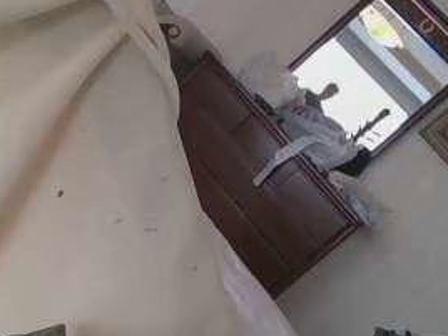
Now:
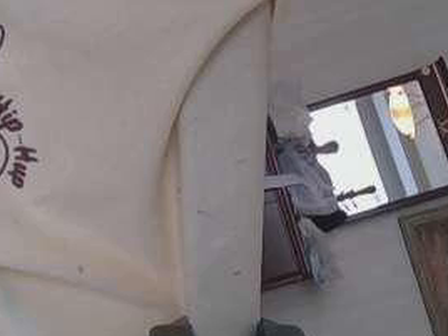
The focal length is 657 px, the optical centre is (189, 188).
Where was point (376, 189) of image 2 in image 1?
[391, 110]
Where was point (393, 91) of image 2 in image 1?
[365, 13]
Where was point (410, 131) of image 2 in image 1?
[397, 43]
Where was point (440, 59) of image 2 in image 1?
out of view
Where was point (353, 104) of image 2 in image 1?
[334, 41]
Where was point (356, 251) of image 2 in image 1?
[395, 179]
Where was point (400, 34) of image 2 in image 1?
out of view
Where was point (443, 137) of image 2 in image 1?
[428, 38]
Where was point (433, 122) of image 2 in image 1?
[412, 28]
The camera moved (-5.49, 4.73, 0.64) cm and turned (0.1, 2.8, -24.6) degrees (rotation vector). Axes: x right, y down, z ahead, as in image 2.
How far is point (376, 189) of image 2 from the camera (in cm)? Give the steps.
Match in image 1: (391, 110)
Lens distortion: small
Corrected for the turn = (391, 110) rotated by (-0.1, -2.8, 24.6) degrees = (371, 195)
Shift in y = 195 − 189 = 6 px, too small to triangulate
Depth by eye ≈ 355.5 cm
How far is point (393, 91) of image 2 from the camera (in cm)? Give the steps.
Match in image 1: (365, 13)
Lens distortion: small
Corrected for the turn = (365, 13) rotated by (-0.1, -2.8, 24.6) degrees = (387, 98)
Shift in y = 98 − 91 = 7 px, too small to triangulate
Depth by eye ≈ 361.3 cm
